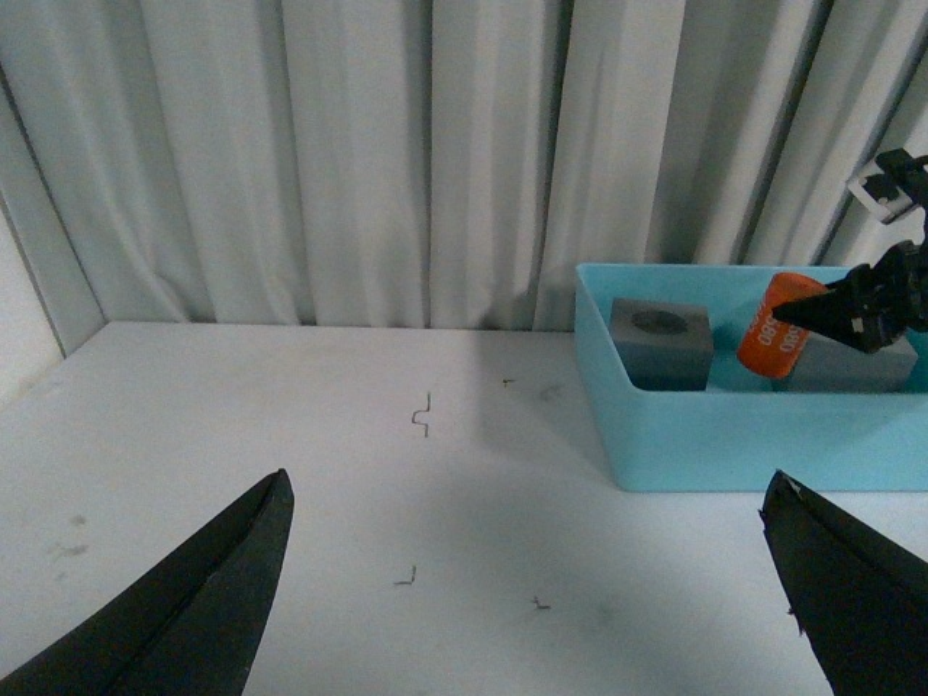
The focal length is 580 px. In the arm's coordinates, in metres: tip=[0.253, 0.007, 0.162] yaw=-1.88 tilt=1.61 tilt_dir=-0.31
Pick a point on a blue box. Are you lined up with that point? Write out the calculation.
Blue box: at (885, 442)
Spot straight below the gripper: below the picture
Offset right in the picture ≈ 0.310 m
Offset up in the picture ≈ 0.265 m
Picture right, in the arm's axes = (cos(yaw), sin(yaw)) = (cos(-1.88), sin(-1.88)) = (-0.304, -0.953)
Picture up, in the arm's axes = (-sin(yaw), cos(yaw)) = (0.953, -0.304)
Move = offset right × picture right + offset up × picture up = 0.310 × (-0.304, -0.953) + 0.265 × (0.953, -0.304) = (0.158, -0.376) m
New position = tip + move = (0.253, 0.007) + (0.158, -0.376) = (0.411, -0.369) m
Length of the move = √(0.158² + (-0.376)²) = 0.408 m
Lined up (within 0.02 m)? 0.408 ≥ 0.02, so no
